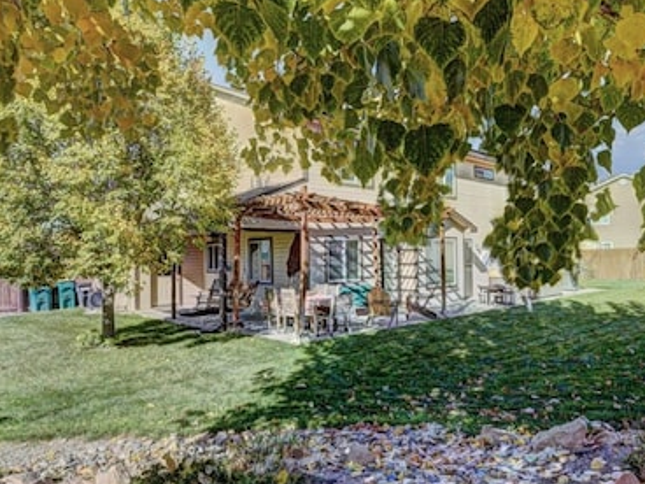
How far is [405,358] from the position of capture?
877cm

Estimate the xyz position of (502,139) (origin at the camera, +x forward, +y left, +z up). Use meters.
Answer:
(2.68, -0.97, 0.55)

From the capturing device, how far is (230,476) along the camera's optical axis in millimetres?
3160

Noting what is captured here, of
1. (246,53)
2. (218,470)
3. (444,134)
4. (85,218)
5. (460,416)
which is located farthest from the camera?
(85,218)

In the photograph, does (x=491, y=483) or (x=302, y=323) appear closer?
(x=491, y=483)

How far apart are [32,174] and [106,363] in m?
3.74

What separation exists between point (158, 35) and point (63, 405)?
6978mm

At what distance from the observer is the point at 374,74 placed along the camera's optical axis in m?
1.11

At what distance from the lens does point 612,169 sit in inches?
92.2

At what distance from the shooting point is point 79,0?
7.54ft

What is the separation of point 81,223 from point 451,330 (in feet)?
25.0

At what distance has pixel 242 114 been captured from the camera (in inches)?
651

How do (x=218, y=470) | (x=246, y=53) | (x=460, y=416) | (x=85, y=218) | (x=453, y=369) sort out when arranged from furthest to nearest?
(x=85, y=218) > (x=453, y=369) > (x=460, y=416) > (x=218, y=470) > (x=246, y=53)

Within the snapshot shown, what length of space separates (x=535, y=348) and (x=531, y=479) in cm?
594

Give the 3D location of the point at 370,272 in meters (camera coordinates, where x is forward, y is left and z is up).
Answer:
(17.22, -1.68, -1.03)

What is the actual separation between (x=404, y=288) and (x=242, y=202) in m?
7.11

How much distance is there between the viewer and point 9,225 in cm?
1004

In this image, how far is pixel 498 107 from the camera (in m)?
1.73

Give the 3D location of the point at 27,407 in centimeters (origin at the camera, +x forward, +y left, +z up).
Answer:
(710, 364, -209)

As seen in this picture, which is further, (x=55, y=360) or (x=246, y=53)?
(x=55, y=360)

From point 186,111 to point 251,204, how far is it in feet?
8.21

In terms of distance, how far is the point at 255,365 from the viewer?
8.80 metres

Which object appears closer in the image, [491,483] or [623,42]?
[623,42]
